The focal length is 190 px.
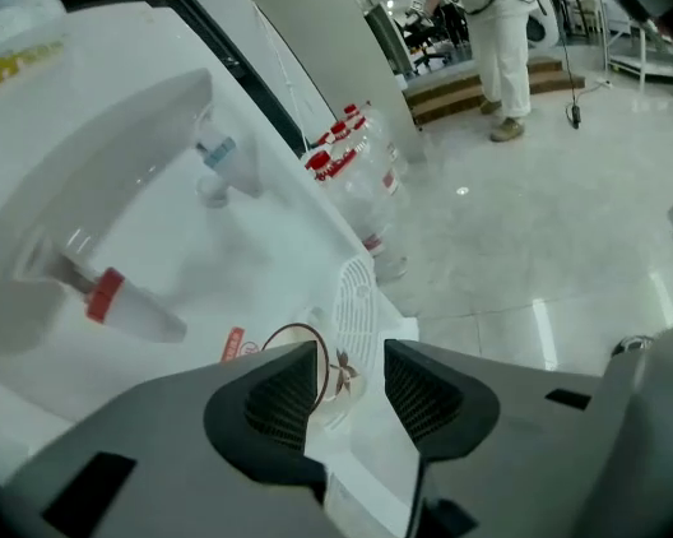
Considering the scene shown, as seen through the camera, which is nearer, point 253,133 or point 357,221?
point 253,133

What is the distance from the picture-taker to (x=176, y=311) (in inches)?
5.05

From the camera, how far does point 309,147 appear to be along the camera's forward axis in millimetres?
1252

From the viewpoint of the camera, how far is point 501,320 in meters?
0.47

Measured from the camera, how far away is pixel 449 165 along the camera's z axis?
98.7cm

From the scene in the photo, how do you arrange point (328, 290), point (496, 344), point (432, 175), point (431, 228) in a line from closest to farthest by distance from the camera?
point (328, 290) → point (496, 344) → point (431, 228) → point (432, 175)

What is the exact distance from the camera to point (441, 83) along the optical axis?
134.1cm

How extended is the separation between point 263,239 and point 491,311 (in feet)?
2.22

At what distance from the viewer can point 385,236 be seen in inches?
26.45

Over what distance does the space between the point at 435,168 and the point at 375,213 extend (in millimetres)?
821

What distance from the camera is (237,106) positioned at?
143mm

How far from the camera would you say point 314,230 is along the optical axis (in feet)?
0.85

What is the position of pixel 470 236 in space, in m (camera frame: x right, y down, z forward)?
(0.562, -0.127, 0.687)

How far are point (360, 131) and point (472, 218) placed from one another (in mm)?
628

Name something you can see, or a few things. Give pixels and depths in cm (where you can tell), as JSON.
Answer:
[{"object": "blue tap", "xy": [217, 154], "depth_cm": 10.5}, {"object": "red tap", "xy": [105, 295]}, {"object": "cup", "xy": [332, 374]}]

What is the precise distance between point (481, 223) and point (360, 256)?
27.67 inches

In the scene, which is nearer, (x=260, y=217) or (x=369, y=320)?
(x=260, y=217)

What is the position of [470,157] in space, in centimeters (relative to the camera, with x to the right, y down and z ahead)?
(83.6, -68.5, 91.3)
